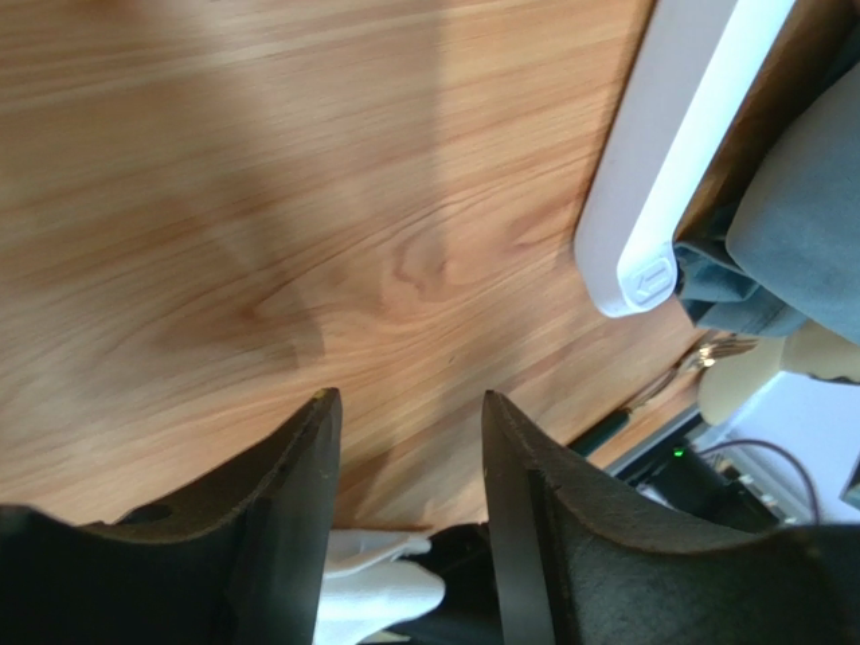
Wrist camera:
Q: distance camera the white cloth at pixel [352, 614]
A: Around 0.21 metres
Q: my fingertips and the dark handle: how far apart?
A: Around 0.28 metres
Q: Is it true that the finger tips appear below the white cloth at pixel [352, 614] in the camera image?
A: Nope
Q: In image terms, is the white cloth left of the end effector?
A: Yep
